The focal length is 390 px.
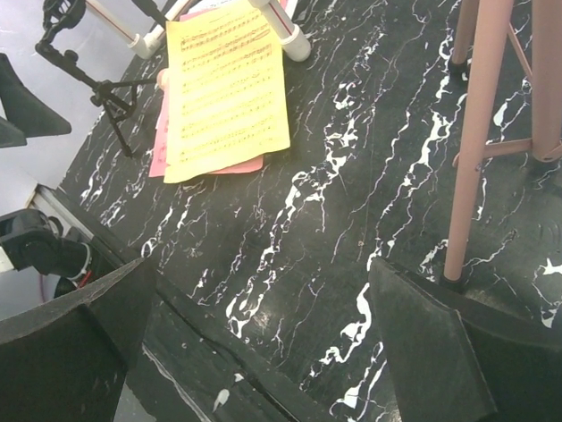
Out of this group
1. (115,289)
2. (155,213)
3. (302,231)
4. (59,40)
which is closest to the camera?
(115,289)

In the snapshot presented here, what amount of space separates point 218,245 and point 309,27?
353mm

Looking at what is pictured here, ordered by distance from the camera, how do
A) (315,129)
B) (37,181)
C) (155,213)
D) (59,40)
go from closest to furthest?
(315,129) → (155,213) → (59,40) → (37,181)

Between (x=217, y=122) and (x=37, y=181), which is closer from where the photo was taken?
(x=217, y=122)

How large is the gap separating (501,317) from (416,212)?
1.075 ft

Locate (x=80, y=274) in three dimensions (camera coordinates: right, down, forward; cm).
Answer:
(-33.5, 10.5, 63.2)

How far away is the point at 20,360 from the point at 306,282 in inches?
15.02

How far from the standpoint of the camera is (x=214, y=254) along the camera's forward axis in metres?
0.520

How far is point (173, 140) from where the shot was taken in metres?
0.603

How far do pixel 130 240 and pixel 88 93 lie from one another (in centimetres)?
44.2

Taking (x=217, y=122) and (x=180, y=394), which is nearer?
(x=180, y=394)

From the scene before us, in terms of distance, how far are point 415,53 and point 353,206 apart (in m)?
0.204

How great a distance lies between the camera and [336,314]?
1.331 feet

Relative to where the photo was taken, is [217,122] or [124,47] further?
[124,47]

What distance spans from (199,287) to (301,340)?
0.169 meters

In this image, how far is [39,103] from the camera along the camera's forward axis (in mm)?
453

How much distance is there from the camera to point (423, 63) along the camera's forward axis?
46.1 cm

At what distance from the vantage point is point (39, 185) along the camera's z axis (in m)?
0.863

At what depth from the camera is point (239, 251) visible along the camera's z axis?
50.0 cm

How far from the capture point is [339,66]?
1.730ft

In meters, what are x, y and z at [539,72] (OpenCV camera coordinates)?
(0.163, -0.087, 0.249)

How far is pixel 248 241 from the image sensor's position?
500 mm

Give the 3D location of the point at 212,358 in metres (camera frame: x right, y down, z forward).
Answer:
(-0.084, 0.179, 0.467)
